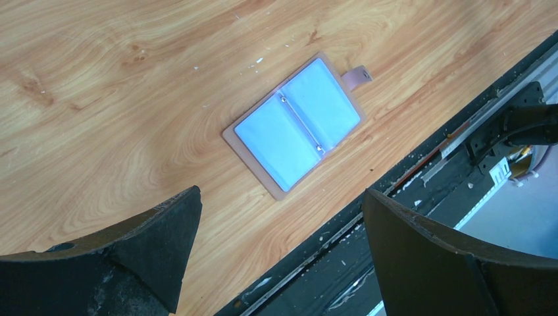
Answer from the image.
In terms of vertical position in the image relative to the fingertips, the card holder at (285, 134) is further up.
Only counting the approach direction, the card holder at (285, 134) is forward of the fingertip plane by 0.148 m.
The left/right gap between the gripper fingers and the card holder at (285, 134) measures 0.003 m to the right.
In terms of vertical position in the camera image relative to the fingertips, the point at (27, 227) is further down.
